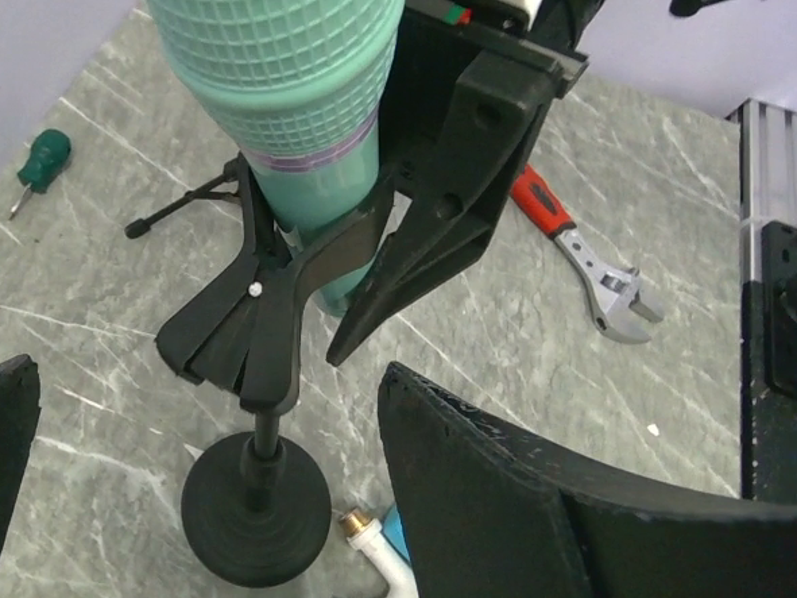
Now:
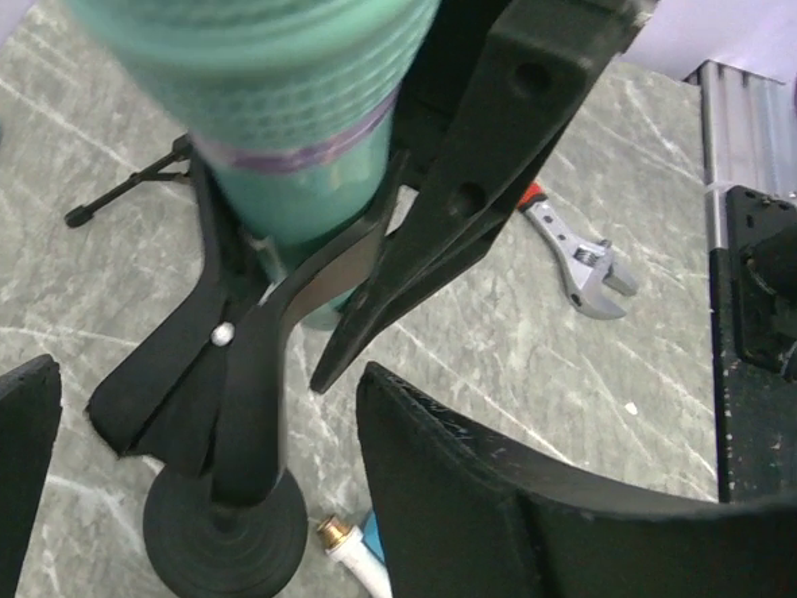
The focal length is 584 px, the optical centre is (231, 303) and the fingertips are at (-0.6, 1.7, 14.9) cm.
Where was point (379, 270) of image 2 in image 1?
[382, 260]
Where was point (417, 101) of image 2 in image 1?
[418, 132]
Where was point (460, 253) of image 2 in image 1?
[454, 252]
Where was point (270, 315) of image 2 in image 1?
[290, 275]
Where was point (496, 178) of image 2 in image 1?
[469, 190]
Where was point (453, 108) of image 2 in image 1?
[438, 136]
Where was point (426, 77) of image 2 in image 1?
[423, 114]
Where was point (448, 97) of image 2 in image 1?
[437, 129]
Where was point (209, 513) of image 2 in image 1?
[241, 496]
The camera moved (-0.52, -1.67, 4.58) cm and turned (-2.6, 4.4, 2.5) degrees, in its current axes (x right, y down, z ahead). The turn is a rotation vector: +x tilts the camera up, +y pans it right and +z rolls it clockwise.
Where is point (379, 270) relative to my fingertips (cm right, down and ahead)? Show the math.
In image 1: (382, 260)
Lens distortion: small
Without the rotation = (382, 260) rotated by (2.6, -4.4, -2.5) degrees = (333, 229)
Disparity in x = 333 − 379 = -46 px
Pixels from centre = 333 − 231 = 102 px
Depth = (focal length × move right − pixels from centre × move ahead) / disparity = (584 × (-0.52) − 102 × 4.58) / (-46) = (-303.68 − 467.16) / (-46) = -770.84 / (-46) = 16.8 cm
Right of the camera = (x − centre x) × depth / focal length = (379 − 231) × 16.8 / 584 = 4.3 cm
Down from the camera = (y − centre y) × depth / focal length = (270 − 303) × 16.8 / 584 = -0.9 cm
Offset = (right, down, depth) − fingertips = (4.3, -0.9, 16.8) − (-0.6, 1.7, 14.9) = (4.9, -2.6, 1.9) cm
Between the fingers? no
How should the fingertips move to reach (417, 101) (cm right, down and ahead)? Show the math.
In image 1: (418, 132)
Lens distortion: small
Without the rotation = (418, 132) rotated by (2.6, -4.4, -2.5) degrees = (364, 100)
Disparity in x = 364 − 417 = -53 px
Pixels from centre = 364 − 231 = 133 px
Depth = (focal length × move right − pixels from centre × move ahead) / disparity = (584 × (-0.52) − 133 × 4.58) / (-53) = (-303.68 − 609.14) / (-53) = -912.82 / (-53) = 17.2 cm
Right of the camera = (x − centre x) × depth / focal length = (417 − 231) × 17.2 / 584 = 5.5 cm
Down from the camera = (y − centre y) × depth / focal length = (101 − 303) × 17.2 / 584 = -5.9 cm
Offset = (right, down, depth) − fingertips = (5.5, -5.9, 17.2) − (-0.6, 1.7, 14.9) = (6.1, -7.6, 2.3) cm
Between the fingers? no
